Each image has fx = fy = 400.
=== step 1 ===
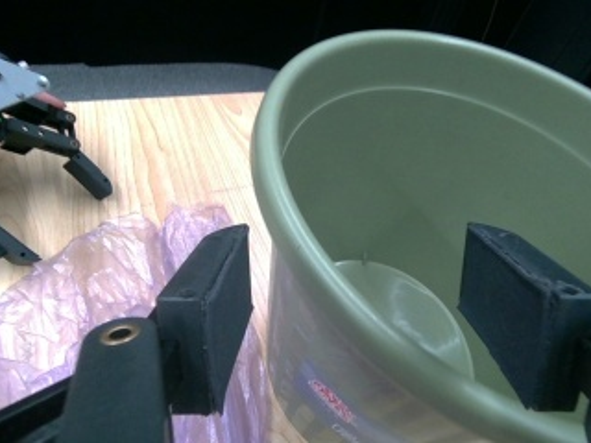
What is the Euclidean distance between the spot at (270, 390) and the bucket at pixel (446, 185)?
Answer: approx. 18.0 cm
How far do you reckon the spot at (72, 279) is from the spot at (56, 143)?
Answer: approx. 10.8 cm
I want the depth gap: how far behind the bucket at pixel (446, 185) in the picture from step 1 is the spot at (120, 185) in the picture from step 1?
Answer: approx. 12.9 cm
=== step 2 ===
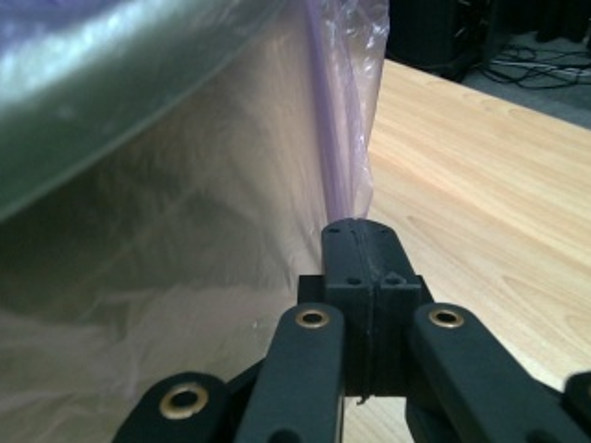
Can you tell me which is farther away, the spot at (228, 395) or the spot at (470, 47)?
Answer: the spot at (470, 47)
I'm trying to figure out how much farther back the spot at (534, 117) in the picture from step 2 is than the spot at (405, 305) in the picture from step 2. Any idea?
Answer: approx. 26.8 cm
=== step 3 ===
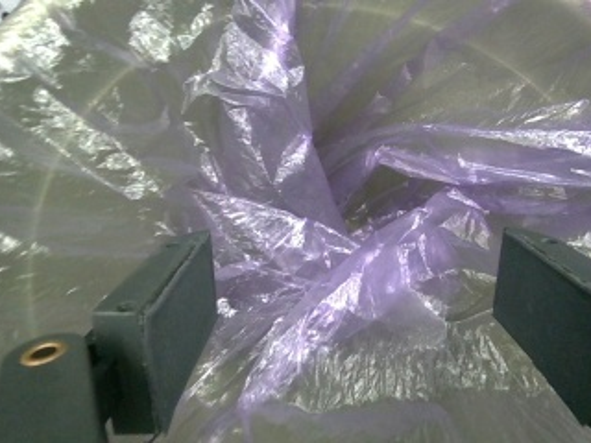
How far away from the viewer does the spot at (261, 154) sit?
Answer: approx. 14.4 cm
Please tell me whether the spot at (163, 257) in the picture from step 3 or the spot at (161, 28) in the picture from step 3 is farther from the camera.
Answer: the spot at (161, 28) in the picture from step 3
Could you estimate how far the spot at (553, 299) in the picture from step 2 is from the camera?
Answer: approx. 22.4 cm
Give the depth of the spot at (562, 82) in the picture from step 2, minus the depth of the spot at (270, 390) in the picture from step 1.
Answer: 121.6 cm
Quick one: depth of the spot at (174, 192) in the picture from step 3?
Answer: approx. 13.2 cm
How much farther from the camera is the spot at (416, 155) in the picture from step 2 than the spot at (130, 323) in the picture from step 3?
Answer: 26.7 cm
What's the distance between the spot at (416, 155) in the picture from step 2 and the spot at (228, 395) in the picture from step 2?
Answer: approx. 30.6 cm
